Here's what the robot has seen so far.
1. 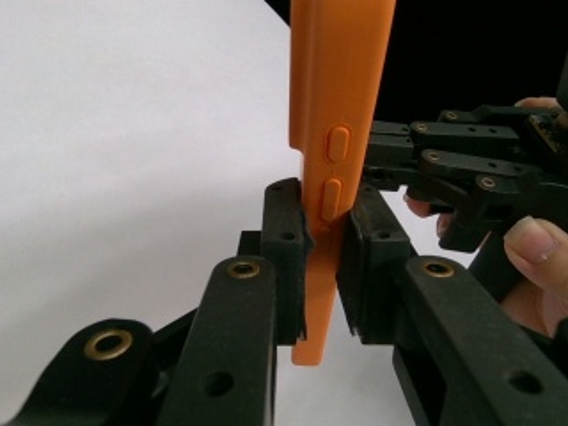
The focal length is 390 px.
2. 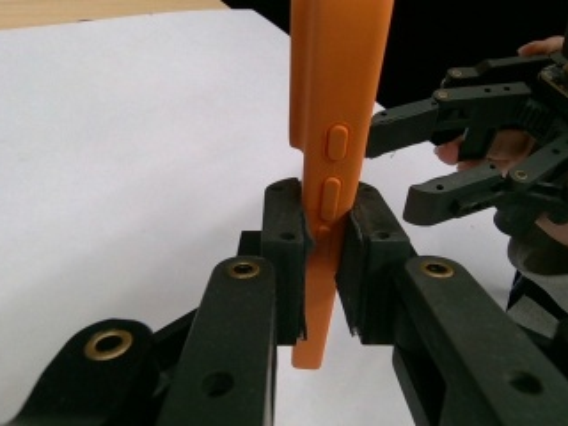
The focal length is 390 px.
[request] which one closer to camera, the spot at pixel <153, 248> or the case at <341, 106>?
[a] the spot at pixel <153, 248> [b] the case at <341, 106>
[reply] [b]
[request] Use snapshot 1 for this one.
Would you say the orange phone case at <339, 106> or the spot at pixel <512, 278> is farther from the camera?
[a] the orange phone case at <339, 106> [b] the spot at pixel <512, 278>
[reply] [b]
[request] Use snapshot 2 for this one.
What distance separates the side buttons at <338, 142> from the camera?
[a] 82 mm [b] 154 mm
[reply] [a]
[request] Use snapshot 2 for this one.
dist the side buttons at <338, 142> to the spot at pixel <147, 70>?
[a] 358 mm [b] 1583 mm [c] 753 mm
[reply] [a]
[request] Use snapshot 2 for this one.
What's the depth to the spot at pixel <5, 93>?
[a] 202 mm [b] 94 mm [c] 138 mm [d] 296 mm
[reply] [d]
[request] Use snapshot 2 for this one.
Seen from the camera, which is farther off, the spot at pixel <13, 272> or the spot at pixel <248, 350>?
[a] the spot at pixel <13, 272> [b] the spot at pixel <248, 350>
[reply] [a]
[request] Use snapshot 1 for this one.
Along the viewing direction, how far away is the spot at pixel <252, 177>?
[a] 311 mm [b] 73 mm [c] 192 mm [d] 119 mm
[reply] [a]
